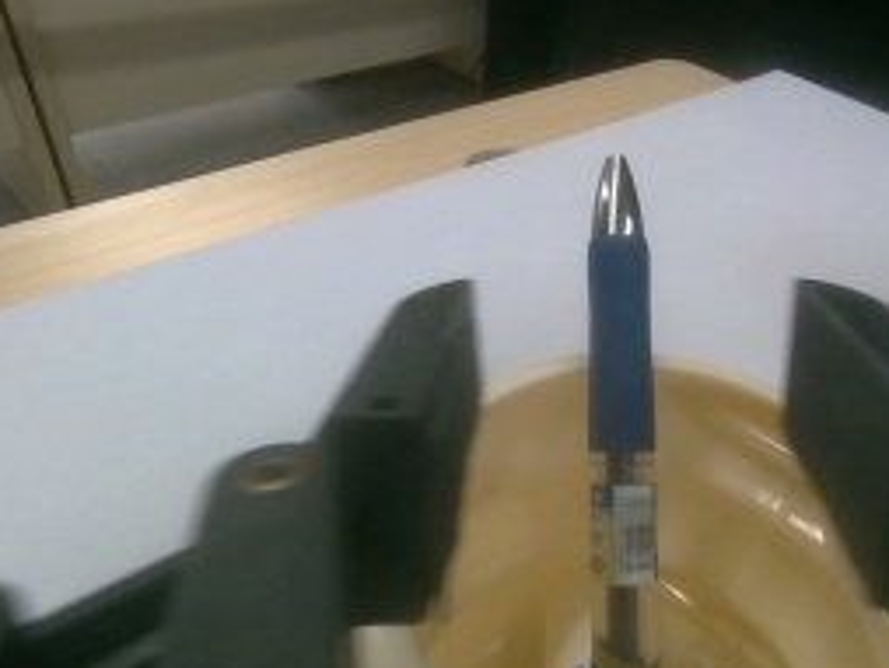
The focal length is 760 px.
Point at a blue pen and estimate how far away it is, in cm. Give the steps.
Pixel: (624, 494)
Endpoints: (593, 435), (652, 435)
Apparent span = 652 − 593 = 59 px
True span ≈ 1.0 cm
Distance = focal length × true span / apparent span = 760 × 1.0 / 59 = 12.9 cm
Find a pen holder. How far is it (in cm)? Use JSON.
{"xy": [726, 470], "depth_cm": 15.5}
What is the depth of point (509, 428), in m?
0.139
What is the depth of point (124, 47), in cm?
127.2
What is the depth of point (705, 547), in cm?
16.3
